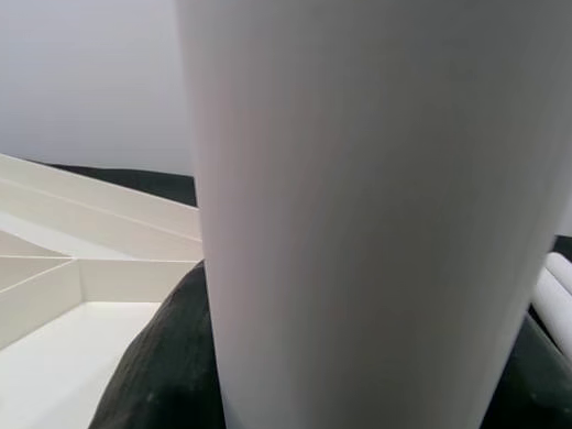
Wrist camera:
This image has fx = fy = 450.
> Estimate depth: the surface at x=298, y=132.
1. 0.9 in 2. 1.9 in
2. 1.9 in
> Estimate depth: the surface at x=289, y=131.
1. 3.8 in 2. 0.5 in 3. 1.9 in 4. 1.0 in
3. 1.9 in
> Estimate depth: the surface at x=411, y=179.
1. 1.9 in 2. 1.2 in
1. 1.9 in
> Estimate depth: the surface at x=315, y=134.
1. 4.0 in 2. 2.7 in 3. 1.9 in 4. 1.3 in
3. 1.9 in
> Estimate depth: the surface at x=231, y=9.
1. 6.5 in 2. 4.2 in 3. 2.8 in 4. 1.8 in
4. 1.8 in
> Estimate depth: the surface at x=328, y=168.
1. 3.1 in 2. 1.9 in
2. 1.9 in
